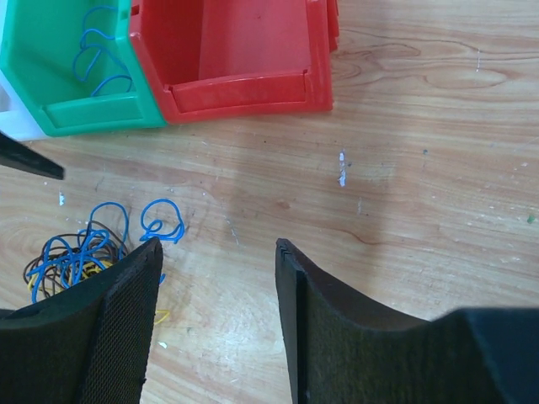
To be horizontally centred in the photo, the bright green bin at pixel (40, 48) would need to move right.
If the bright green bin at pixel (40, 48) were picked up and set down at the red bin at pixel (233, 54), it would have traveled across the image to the right.
